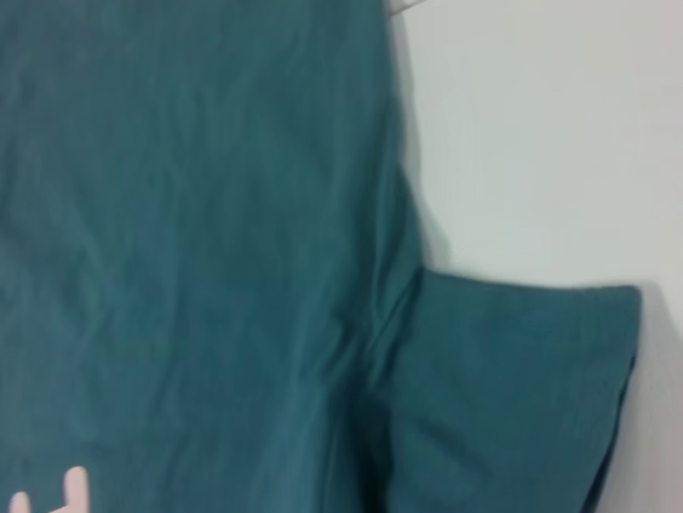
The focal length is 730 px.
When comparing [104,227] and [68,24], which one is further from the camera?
[68,24]

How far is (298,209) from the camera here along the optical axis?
1.068 ft

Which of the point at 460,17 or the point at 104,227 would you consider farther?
the point at 104,227

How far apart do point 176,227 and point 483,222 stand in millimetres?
157

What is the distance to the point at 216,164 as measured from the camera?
1.192ft

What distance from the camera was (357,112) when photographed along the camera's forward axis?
12.98 inches

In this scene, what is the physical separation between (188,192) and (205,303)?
6.4 centimetres

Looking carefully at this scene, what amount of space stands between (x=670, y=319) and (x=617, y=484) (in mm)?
55

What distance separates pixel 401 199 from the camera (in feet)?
0.994

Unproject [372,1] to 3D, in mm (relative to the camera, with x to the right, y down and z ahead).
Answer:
(15, -121, 351)

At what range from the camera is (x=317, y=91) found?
0.346 metres

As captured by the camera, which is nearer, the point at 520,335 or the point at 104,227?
the point at 520,335

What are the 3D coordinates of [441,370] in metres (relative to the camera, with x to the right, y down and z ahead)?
(0.037, 0.042, 0.269)

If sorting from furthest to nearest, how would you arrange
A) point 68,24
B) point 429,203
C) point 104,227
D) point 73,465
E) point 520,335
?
1. point 68,24
2. point 104,227
3. point 73,465
4. point 429,203
5. point 520,335

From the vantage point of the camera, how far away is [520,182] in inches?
11.05

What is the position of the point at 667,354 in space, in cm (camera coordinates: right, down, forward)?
(10.4, 3.1, 23.4)

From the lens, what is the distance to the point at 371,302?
0.952ft

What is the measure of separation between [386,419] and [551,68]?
151 mm

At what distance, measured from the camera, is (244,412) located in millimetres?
301

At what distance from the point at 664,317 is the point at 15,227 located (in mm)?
346

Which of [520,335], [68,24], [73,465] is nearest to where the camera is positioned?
[520,335]

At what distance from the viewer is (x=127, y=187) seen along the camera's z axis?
0.390 metres

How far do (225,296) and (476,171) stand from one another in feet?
0.405
